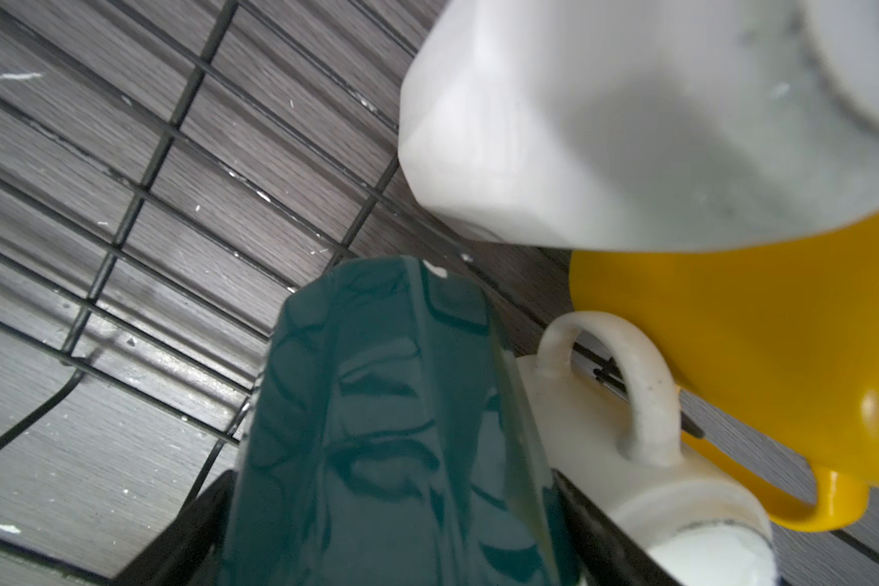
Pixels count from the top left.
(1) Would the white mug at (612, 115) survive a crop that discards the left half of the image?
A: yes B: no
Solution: A
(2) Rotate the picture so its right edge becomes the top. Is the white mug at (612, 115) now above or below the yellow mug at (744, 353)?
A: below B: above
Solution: A
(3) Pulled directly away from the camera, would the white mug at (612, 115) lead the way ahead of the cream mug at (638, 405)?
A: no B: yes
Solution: A
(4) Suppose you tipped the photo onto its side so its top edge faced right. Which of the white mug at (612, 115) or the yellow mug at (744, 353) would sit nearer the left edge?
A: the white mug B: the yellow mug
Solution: B
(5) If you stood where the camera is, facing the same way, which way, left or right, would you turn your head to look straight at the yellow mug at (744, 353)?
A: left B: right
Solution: B
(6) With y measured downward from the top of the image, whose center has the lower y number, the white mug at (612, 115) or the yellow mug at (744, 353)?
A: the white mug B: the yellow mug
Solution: A
